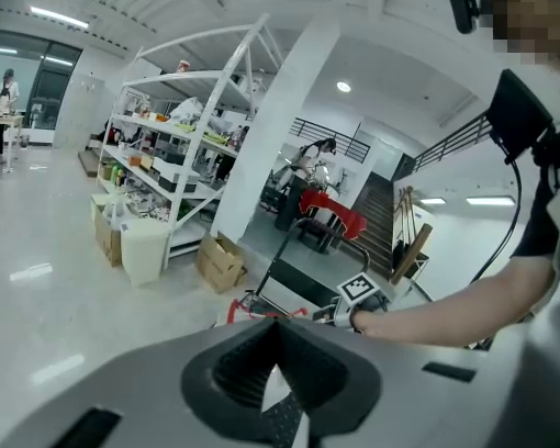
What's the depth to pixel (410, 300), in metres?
~2.24 metres

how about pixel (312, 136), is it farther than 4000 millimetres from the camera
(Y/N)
Y

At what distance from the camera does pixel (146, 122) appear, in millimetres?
~1054 millimetres

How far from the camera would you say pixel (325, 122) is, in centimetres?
~650 centimetres

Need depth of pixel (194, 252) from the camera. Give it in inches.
~60 inches

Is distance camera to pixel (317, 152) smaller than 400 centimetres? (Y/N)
Y

